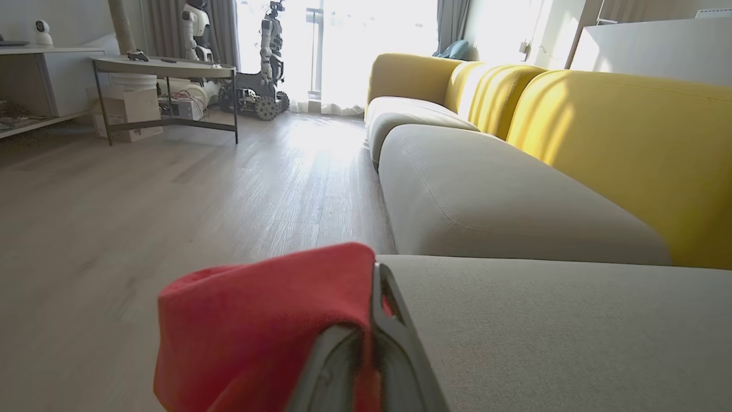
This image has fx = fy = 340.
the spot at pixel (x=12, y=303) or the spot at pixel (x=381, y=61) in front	spot at pixel (x=12, y=303)
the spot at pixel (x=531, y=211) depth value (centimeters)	74.6
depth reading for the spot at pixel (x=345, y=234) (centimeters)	132.3
